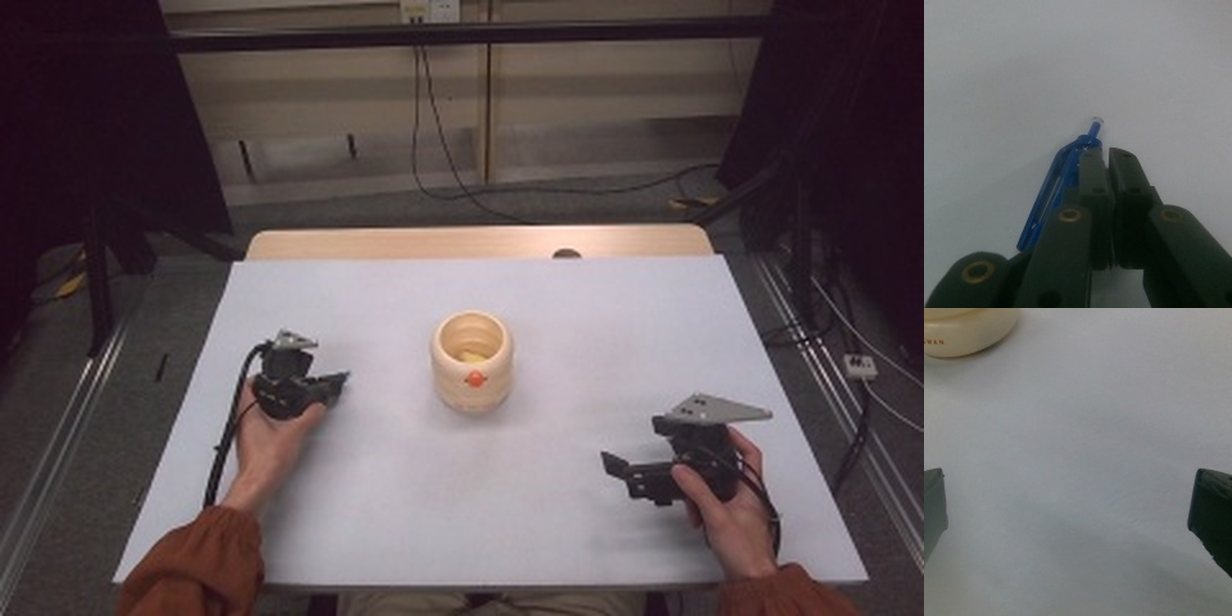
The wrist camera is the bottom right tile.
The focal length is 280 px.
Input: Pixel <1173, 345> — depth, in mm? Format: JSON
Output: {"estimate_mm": 209}
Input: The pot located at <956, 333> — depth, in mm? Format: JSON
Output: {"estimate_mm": 191}
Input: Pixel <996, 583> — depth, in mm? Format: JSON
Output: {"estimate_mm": 119}
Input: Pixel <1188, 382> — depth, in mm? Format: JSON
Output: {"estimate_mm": 186}
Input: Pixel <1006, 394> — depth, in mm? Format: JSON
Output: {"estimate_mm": 187}
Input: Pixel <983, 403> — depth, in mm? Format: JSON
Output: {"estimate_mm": 183}
